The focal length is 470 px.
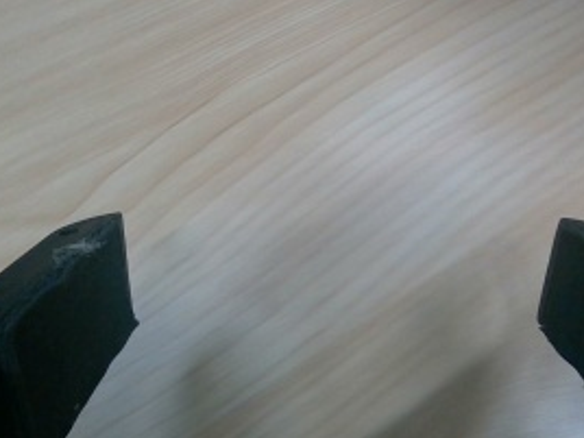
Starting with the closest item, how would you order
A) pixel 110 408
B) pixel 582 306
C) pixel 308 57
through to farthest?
pixel 582 306
pixel 110 408
pixel 308 57

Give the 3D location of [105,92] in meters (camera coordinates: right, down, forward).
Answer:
(-0.064, -0.043, 0.162)

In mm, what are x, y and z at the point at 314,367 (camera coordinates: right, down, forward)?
(6, 36, 115)

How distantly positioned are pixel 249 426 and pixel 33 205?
9.2 cm

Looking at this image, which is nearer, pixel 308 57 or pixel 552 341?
pixel 552 341

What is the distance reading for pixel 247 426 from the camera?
0.360 ft

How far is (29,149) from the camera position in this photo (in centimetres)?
15.2

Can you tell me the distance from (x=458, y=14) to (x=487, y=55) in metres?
0.022

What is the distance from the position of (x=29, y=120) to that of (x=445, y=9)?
0.492ft

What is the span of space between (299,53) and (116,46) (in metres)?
0.067

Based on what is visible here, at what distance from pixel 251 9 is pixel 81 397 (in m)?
0.149

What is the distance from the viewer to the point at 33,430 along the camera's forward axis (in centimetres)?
6.3

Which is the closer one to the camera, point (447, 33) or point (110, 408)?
point (110, 408)

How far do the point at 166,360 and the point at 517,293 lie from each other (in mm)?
91

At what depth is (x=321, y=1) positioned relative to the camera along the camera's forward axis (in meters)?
0.177

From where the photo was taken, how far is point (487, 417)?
106 millimetres

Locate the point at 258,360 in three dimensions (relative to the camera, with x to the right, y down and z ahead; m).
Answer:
(-0.008, 0.035, 0.117)

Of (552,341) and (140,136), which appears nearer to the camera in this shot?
(552,341)

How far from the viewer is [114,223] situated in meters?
0.087

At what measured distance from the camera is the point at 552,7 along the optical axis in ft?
0.549

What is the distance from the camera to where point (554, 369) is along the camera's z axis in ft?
0.361

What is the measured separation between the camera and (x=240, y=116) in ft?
0.503

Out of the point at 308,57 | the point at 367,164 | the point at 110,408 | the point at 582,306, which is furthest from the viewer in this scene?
the point at 308,57
